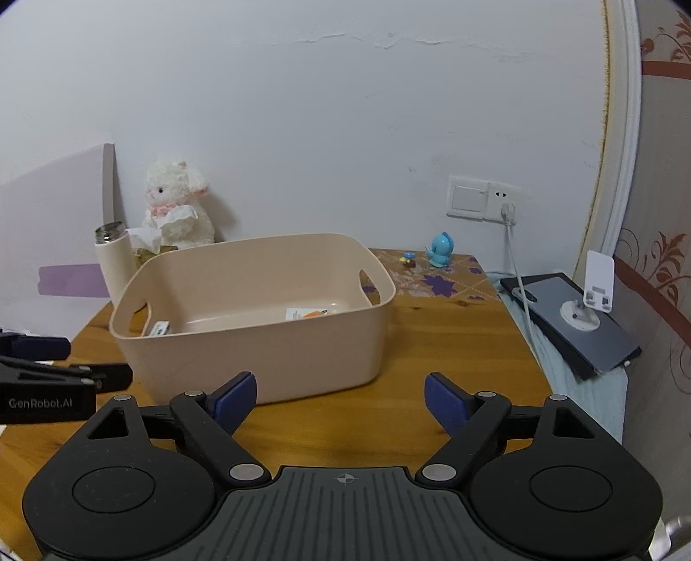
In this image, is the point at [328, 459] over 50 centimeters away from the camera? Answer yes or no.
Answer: No.
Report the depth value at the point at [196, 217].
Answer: 59.7 centimeters.
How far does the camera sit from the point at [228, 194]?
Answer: 67.8 centimeters.
